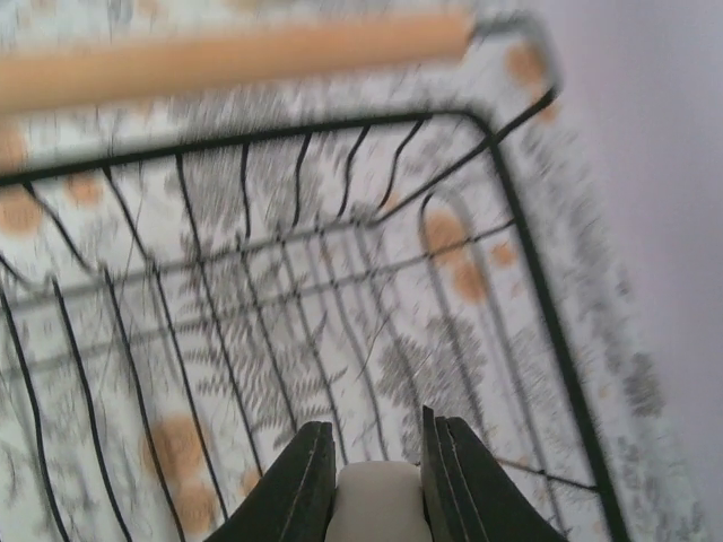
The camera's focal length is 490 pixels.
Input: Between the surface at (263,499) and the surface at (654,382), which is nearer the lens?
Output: surface at (263,499)
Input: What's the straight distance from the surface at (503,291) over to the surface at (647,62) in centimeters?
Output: 20.2
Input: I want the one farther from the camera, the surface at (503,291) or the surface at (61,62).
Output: surface at (503,291)
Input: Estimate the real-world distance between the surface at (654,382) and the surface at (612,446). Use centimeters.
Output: 7.2
